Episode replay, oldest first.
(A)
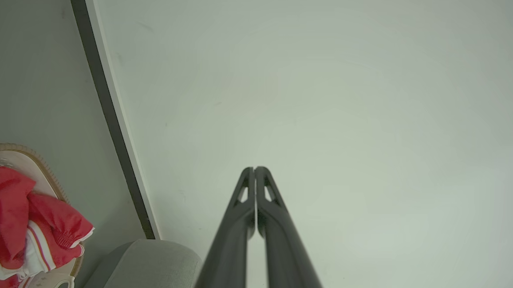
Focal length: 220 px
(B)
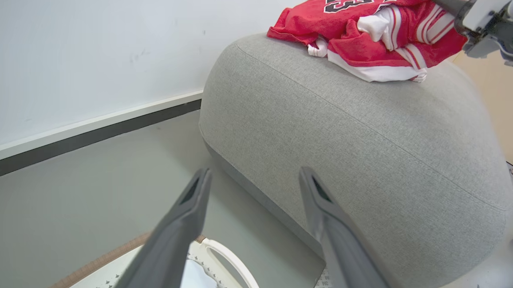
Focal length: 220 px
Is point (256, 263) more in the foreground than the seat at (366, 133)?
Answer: no
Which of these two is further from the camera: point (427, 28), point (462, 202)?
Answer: point (427, 28)
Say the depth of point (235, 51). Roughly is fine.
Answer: approx. 411 mm
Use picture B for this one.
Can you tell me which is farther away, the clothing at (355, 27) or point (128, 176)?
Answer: point (128, 176)
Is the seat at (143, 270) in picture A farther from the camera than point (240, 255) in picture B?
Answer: yes
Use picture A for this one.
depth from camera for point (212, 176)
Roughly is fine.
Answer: approx. 790 mm
